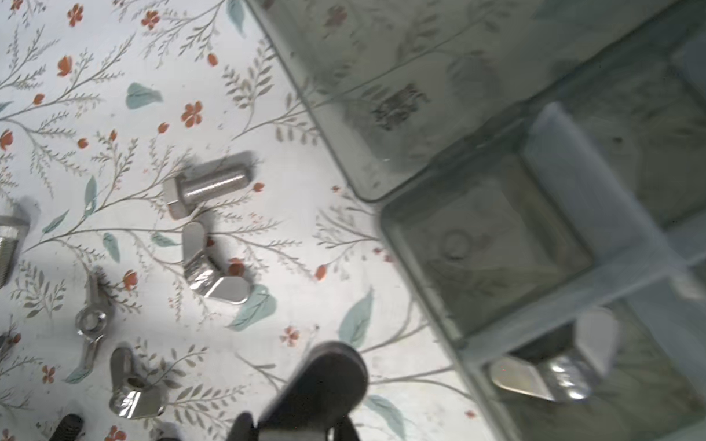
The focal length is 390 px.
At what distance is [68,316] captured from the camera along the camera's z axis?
0.798 ft

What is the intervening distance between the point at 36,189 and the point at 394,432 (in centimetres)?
29.0

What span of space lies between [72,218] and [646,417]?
337 mm

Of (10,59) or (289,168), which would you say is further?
(10,59)

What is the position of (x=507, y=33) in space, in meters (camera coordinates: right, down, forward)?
(0.078, -0.091, 0.215)

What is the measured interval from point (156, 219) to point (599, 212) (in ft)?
0.770

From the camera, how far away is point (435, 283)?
206 mm

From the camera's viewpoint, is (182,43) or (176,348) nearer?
(176,348)

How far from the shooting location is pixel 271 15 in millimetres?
242

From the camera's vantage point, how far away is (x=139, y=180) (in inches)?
9.69

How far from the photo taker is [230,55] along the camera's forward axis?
0.245 m

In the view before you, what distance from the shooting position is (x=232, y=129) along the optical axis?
238mm

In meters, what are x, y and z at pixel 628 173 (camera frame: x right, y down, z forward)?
(0.123, -0.020, 0.198)

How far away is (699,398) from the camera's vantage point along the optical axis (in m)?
0.180

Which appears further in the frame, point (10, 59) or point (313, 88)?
point (10, 59)

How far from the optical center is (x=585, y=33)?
209 millimetres

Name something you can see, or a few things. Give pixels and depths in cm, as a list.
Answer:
- sorted nut [553,368]: 17.7 cm

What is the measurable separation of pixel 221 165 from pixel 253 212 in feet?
0.121
